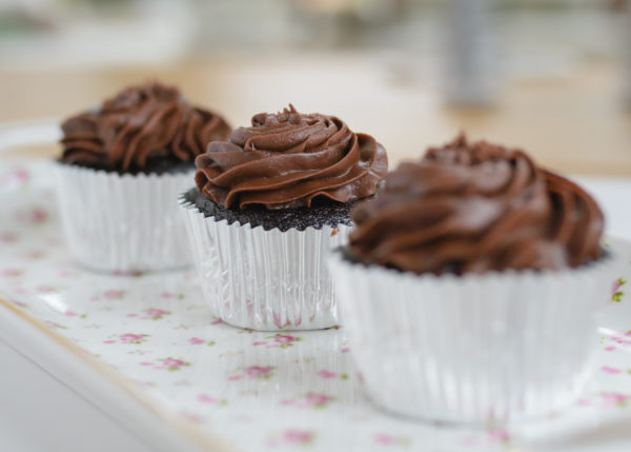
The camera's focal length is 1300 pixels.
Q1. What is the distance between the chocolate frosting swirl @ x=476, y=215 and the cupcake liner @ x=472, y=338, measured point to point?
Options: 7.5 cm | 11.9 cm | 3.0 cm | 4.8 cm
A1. 3.0 cm

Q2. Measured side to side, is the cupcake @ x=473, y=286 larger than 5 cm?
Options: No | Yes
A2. Yes

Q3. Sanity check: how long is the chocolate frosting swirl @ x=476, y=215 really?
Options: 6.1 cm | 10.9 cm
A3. 6.1 cm

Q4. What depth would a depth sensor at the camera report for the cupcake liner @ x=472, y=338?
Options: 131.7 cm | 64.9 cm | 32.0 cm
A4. 32.0 cm

